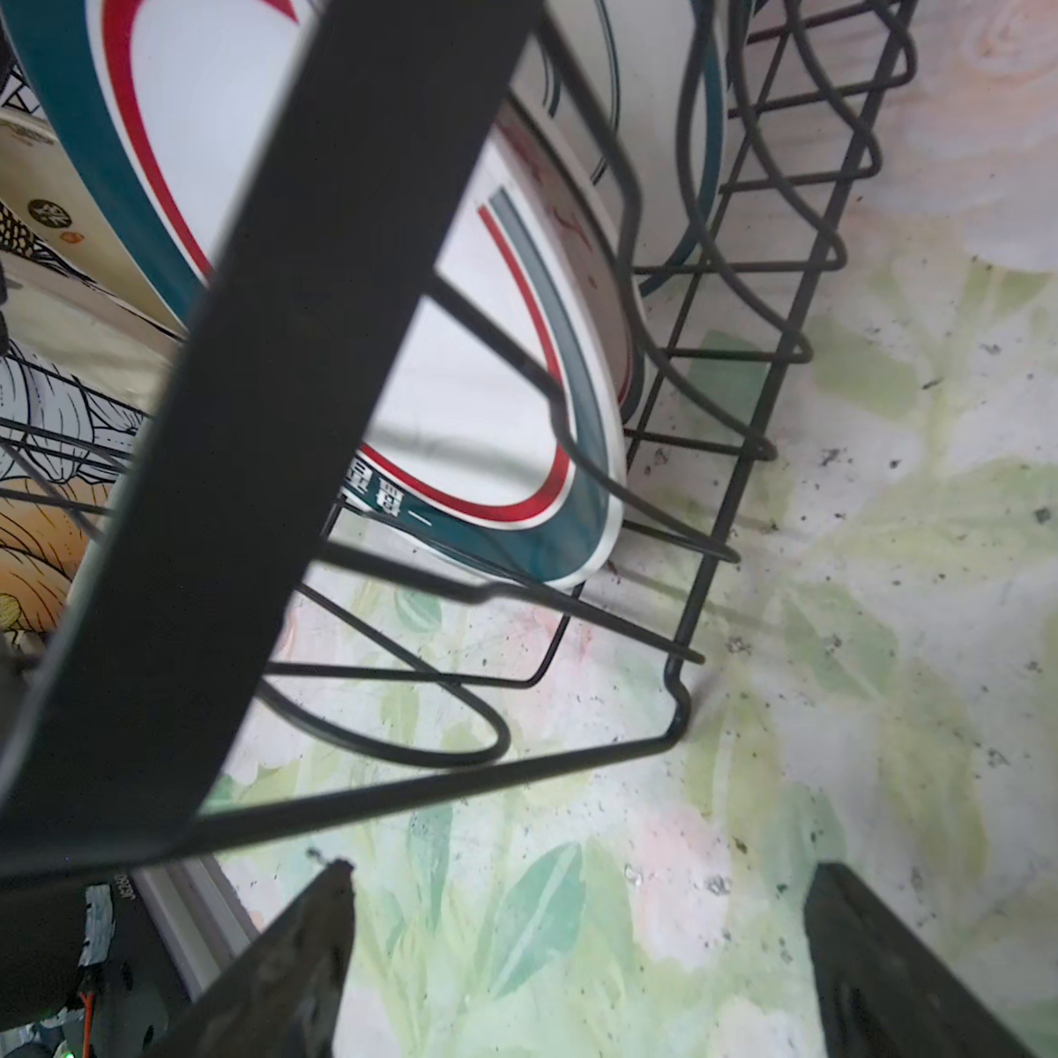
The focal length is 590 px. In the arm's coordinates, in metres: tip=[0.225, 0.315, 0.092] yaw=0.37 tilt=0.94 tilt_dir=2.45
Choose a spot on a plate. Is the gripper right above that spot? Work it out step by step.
Plate: at (7, 145)
Where the gripper would land: (743, 843)
Gap right in the picture ≈ -0.216 m
Gap up in the picture ≈ 0.234 m
Picture right, in the arm's axes = (cos(yaw), sin(yaw)) = (cos(0.37), sin(0.37)) = (0.932, 0.362)
Picture up, in the arm's axes = (-sin(yaw), cos(yaw)) = (-0.362, 0.932)
Move = gap right × picture right + gap up × picture up = -0.216 × (0.932, 0.362) + 0.234 × (-0.362, 0.932) = (-0.286, 0.140) m
Target = tip + move = (0.225, 0.315) + (-0.286, 0.140) = (-0.061, 0.455) m
Distance to move = √((-0.286)² + 0.140²) = 0.318 m
Lined up (within 0.02 m)? 0.318 ≥ 0.02, so no
